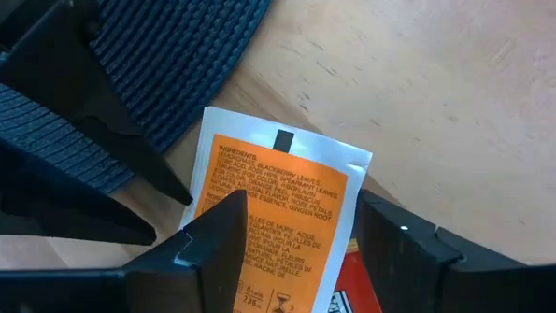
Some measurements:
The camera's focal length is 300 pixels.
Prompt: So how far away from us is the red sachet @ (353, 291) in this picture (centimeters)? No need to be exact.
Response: 11

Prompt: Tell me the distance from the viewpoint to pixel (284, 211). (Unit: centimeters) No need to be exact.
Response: 11

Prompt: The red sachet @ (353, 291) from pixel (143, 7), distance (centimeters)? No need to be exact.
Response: 14

